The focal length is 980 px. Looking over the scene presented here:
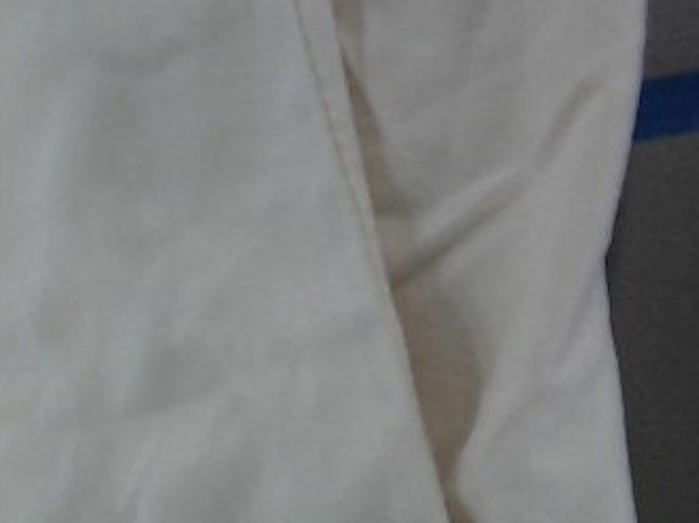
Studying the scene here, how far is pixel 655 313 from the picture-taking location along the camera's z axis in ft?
0.53

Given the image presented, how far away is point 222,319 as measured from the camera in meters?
0.17

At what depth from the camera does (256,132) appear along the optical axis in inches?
6.96

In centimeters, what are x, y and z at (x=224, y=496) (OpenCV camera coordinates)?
(-2.2, 4.1, 17.1)

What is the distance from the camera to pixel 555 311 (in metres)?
0.16

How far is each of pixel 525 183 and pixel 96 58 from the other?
8.5 cm

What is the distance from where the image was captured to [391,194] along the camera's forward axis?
0.551ft

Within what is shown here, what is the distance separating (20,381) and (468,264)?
0.09 meters

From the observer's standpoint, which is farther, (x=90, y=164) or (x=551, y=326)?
(x=90, y=164)

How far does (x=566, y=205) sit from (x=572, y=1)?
33 millimetres

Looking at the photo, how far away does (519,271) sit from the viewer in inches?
6.28

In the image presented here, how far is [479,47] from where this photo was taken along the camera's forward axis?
0.17 m

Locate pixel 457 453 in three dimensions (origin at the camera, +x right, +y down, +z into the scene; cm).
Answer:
(1.8, 3.2, 16.1)

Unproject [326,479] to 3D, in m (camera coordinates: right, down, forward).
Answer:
(-0.004, 0.037, 0.164)

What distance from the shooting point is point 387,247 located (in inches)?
6.56

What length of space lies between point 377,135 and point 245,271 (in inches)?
1.30

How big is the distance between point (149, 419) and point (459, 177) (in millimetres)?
70

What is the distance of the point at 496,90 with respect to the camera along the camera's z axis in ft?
0.54

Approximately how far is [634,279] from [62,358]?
104 millimetres

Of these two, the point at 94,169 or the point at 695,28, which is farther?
the point at 94,169
